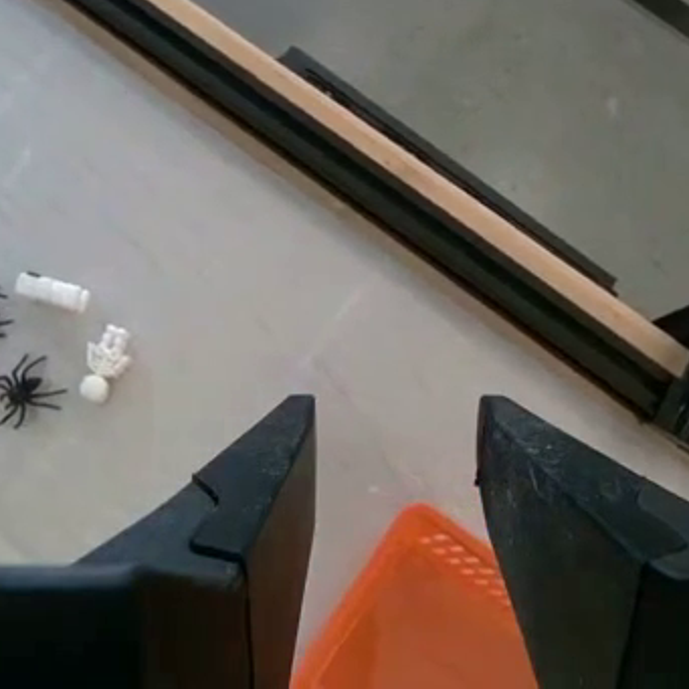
From the end effector fingertips to the orange basket at (403, 609) it is 19.9 centimetres.
